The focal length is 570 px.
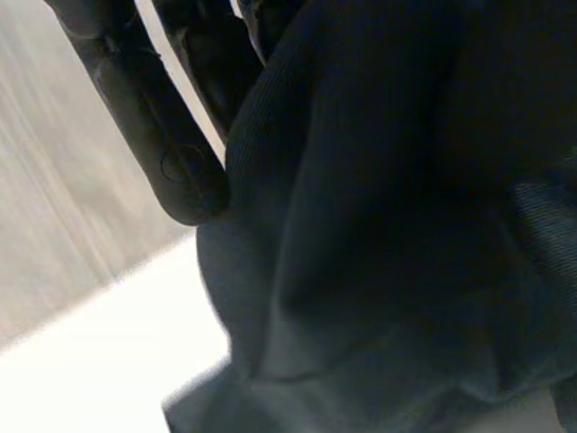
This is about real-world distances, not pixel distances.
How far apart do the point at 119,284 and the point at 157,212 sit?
99 mm

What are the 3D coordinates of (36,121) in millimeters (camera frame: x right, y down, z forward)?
(-272, -104, 638)

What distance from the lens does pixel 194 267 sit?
62.2 cm

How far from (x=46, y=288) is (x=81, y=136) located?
175 mm

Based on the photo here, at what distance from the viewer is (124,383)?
17.38 inches

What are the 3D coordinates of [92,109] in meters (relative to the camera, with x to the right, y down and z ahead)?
(-0.223, -0.123, 0.668)

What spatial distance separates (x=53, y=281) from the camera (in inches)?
25.87

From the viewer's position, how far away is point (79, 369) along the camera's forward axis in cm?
50.0

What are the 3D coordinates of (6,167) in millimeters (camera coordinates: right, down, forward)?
(-296, -53, 625)

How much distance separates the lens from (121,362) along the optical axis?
1.571ft

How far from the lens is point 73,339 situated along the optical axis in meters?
0.577

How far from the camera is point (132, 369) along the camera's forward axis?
18.05 inches

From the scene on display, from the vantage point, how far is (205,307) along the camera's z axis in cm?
50.5

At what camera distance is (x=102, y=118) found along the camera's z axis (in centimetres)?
67.4
